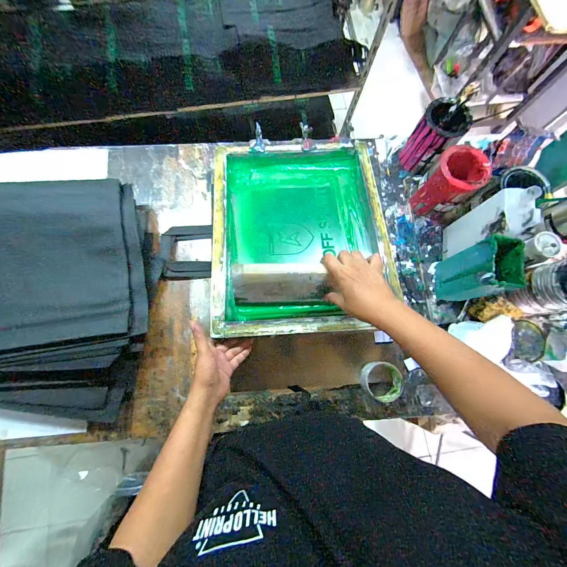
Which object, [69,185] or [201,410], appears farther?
[69,185]

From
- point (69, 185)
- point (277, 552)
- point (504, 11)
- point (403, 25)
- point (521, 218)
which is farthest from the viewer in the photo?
point (403, 25)

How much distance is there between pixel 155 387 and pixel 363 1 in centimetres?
270.2

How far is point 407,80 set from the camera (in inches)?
76.63

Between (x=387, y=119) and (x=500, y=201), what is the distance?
204.2 centimetres

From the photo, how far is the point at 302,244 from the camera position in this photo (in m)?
0.647

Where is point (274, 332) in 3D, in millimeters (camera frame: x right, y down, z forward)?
(-18, 98, 526)

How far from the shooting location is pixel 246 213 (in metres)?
0.672

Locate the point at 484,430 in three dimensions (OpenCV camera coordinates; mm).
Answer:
(253, 186, 335)

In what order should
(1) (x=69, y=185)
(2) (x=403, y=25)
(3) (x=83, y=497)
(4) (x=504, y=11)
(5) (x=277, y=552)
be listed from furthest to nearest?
(2) (x=403, y=25) → (3) (x=83, y=497) → (4) (x=504, y=11) → (1) (x=69, y=185) → (5) (x=277, y=552)

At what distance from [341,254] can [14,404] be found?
2.487 feet

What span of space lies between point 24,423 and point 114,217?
19.52 inches

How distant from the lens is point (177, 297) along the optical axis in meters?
0.662

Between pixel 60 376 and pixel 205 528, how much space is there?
1.811 feet

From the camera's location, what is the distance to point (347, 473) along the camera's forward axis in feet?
1.663

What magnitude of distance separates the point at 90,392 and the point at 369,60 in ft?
5.521

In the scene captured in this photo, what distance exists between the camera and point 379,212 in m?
0.632

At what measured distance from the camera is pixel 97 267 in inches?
23.77

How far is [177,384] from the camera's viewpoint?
2.021ft

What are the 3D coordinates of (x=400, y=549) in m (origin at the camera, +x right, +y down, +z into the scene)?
(0.174, 0.395, 0.394)

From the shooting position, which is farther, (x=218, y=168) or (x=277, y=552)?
(x=218, y=168)

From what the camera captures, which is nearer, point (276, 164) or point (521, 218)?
point (521, 218)

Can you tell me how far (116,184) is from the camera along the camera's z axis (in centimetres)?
64.1
